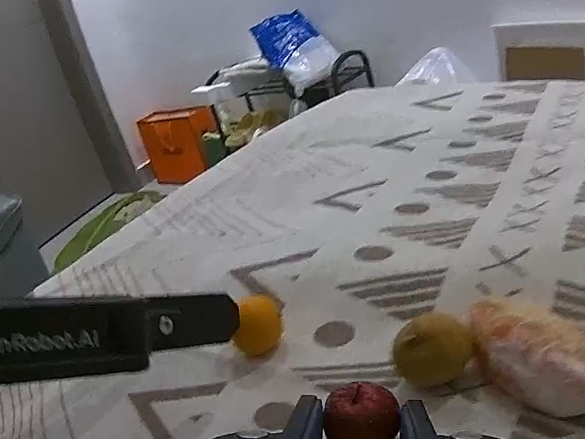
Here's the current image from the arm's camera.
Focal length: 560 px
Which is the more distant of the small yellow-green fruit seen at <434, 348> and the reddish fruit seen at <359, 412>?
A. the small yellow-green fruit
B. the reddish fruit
A

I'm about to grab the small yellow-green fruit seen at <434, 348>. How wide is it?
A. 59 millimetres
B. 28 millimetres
B

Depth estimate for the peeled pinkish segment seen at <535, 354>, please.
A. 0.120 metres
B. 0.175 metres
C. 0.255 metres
B

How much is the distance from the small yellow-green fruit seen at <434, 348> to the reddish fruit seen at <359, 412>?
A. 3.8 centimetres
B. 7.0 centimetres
B

